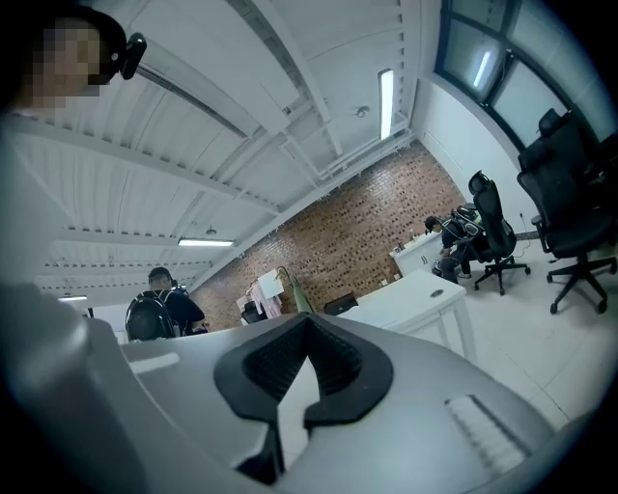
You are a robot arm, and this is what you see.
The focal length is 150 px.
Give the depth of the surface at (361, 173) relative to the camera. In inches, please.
104.6
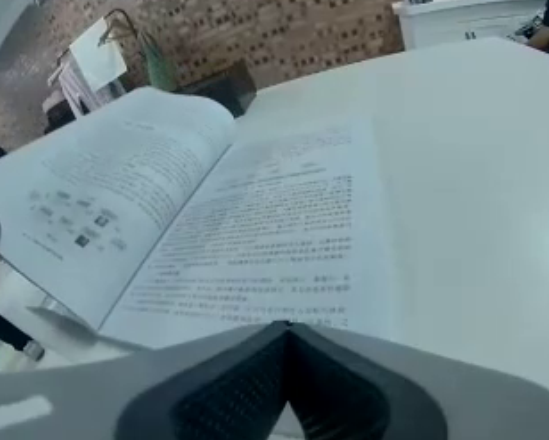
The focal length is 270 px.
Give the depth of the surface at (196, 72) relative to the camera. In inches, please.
84.3
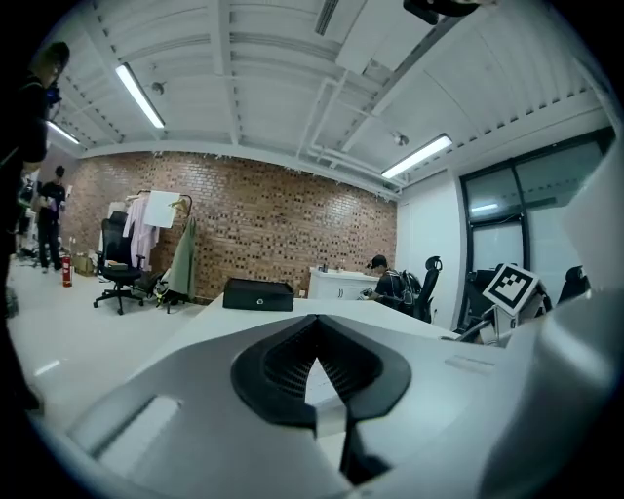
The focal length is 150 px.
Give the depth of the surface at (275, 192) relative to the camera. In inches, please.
89.3
